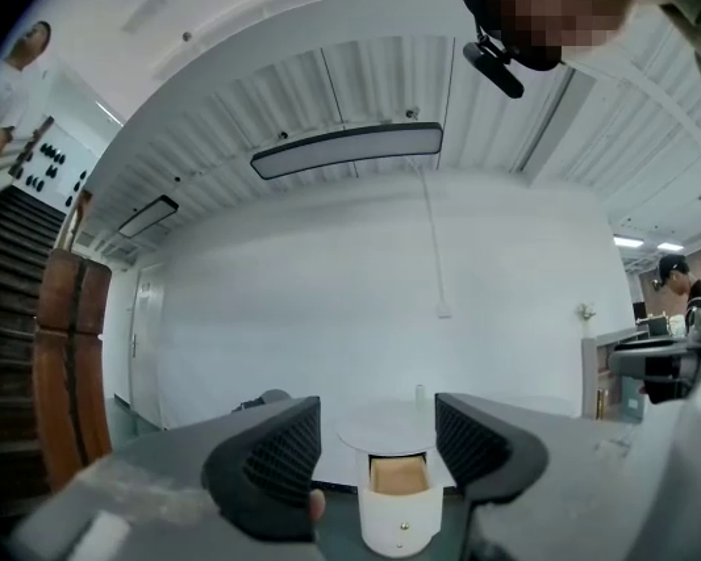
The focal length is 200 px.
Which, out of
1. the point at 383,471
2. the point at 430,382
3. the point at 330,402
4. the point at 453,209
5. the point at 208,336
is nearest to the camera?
the point at 383,471

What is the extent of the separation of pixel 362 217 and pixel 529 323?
1478mm

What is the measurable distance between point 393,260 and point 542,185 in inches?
64.14

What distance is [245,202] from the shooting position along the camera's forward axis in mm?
1934

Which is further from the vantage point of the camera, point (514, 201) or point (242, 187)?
point (242, 187)

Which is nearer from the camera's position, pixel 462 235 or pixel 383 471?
pixel 383 471

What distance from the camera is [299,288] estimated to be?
1488 millimetres

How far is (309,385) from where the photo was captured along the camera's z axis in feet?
4.153

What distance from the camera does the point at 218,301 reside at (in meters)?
1.657

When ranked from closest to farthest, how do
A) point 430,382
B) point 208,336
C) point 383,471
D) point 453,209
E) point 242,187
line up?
1. point 383,471
2. point 430,382
3. point 453,209
4. point 208,336
5. point 242,187

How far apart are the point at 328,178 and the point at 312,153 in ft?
2.256

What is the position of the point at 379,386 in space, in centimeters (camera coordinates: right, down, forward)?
(17.7, 69.2, 115.6)

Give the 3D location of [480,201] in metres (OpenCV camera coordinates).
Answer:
(1.037, -0.663, 1.341)

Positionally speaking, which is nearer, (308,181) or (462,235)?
(462,235)

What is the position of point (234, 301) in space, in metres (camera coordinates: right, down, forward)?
(-1.015, 0.173, 1.610)

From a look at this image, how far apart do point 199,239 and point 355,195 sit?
5.963 feet

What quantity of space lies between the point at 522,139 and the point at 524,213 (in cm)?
60.3

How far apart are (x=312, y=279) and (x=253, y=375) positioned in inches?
35.26

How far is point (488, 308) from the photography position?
3.673ft

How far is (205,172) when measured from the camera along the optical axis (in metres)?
1.483

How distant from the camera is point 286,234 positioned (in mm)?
1665

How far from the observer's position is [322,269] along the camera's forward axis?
4.858ft

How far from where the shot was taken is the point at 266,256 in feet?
5.417
